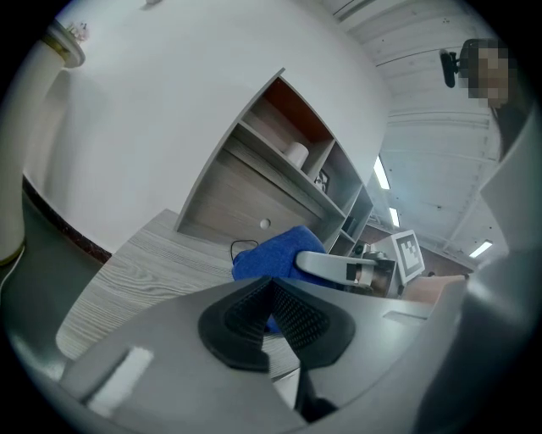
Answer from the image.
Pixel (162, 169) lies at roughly 355 mm from the camera.
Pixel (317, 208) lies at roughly 645 mm from the camera.
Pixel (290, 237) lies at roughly 181 mm from the camera.
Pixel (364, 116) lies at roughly 694 mm from the camera.
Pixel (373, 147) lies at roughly 811 mm from the camera.
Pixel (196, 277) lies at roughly 208 mm from the camera.
